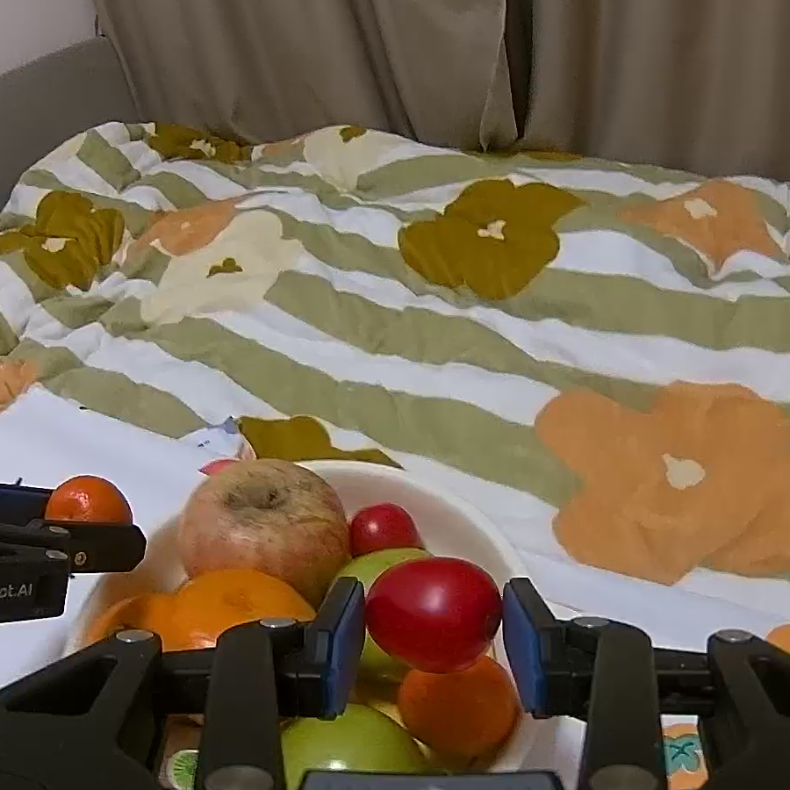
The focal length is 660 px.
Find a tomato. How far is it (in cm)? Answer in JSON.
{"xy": [435, 609], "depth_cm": 13.6}
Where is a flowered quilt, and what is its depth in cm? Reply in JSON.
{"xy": [757, 395], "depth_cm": 58.4}
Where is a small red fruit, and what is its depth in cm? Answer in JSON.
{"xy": [382, 526], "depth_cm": 27.5}
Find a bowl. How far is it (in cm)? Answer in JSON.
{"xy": [450, 526], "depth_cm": 28.1}
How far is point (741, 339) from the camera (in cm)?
62.0
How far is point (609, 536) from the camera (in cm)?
51.0
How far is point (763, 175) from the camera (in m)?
1.005
